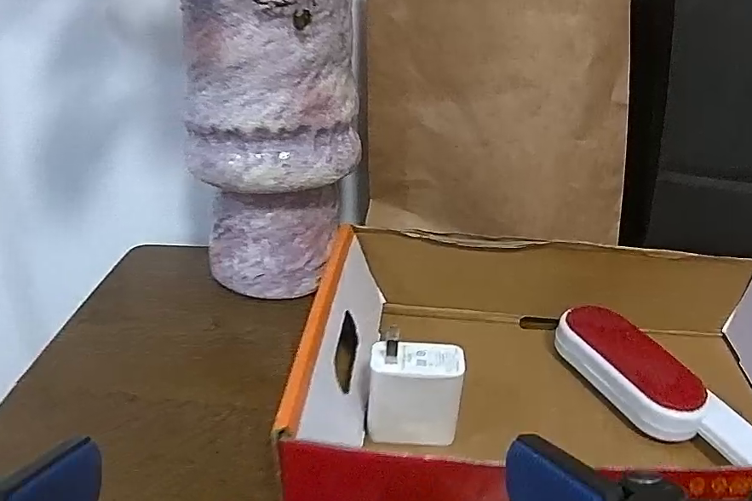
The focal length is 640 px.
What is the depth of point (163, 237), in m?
0.620
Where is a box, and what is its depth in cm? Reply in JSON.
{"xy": [422, 499], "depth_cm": 25.4}
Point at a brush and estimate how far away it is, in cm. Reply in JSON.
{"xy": [641, 385], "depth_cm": 33.9}
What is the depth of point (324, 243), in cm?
48.9
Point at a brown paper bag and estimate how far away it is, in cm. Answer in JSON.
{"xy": [492, 100], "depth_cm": 44.0}
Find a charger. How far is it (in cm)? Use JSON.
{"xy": [416, 394], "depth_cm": 33.0}
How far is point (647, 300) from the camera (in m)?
0.427
